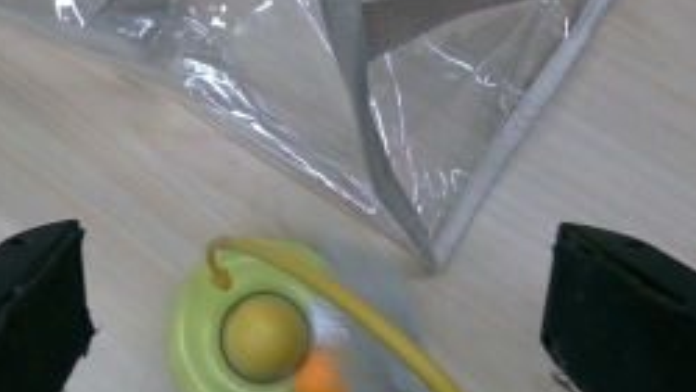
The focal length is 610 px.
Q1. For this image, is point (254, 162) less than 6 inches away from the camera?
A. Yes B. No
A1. B

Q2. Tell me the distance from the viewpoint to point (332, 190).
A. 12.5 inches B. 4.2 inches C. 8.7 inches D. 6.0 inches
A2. A

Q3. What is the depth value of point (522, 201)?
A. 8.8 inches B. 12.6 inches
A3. B

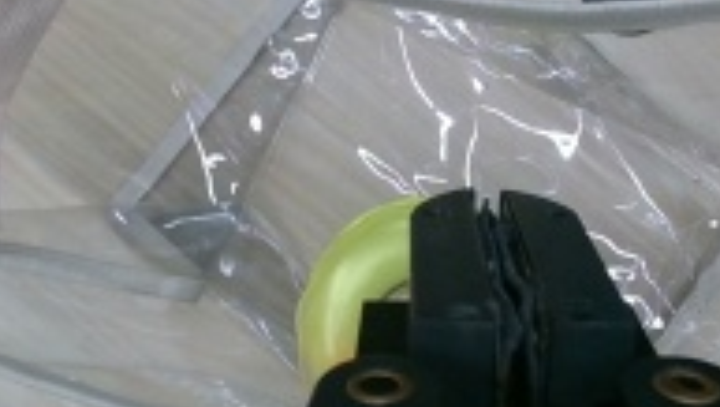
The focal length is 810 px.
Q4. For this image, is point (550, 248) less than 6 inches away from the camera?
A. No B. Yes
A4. B

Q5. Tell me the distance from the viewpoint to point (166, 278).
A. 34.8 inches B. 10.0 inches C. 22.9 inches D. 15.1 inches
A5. D

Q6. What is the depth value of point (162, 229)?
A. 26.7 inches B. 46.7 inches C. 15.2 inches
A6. C

